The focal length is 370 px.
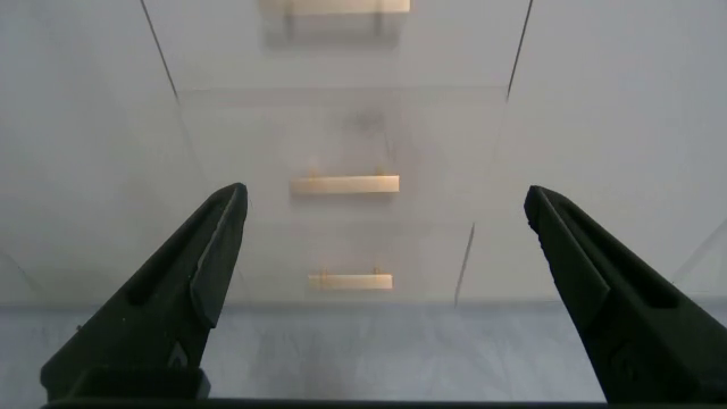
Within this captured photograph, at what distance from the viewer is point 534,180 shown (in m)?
0.53

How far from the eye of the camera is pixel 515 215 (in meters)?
0.59

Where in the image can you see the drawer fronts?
(341, 125)

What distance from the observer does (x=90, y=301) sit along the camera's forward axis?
76.4 centimetres
